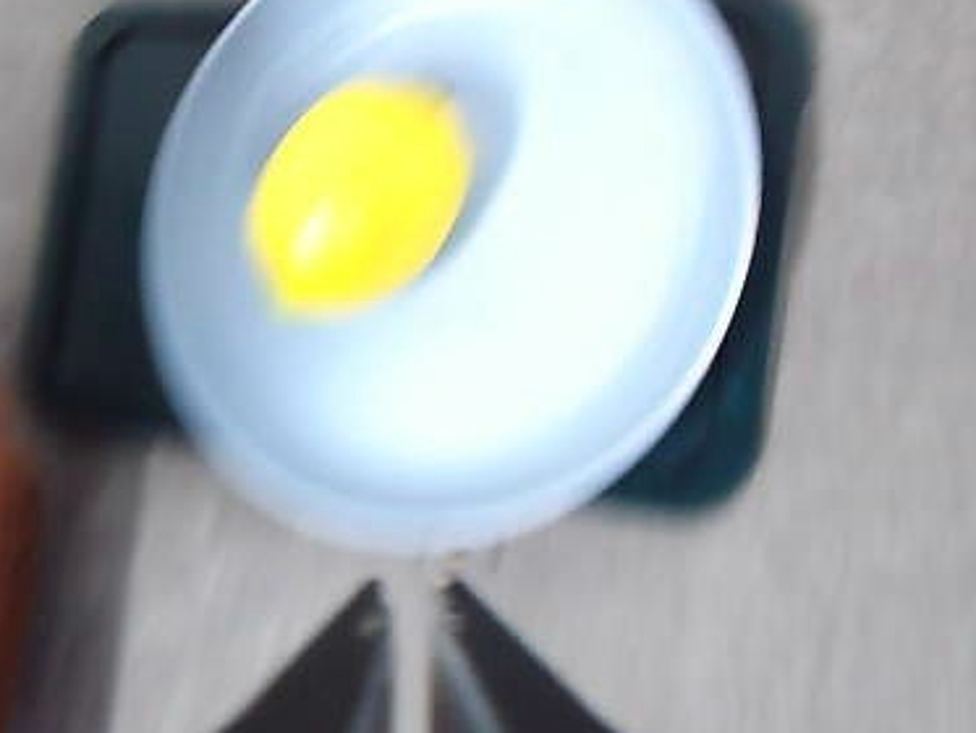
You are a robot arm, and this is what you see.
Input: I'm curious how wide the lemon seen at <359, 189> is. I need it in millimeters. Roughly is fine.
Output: 76 mm
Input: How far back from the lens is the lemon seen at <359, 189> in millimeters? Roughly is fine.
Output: 330 mm
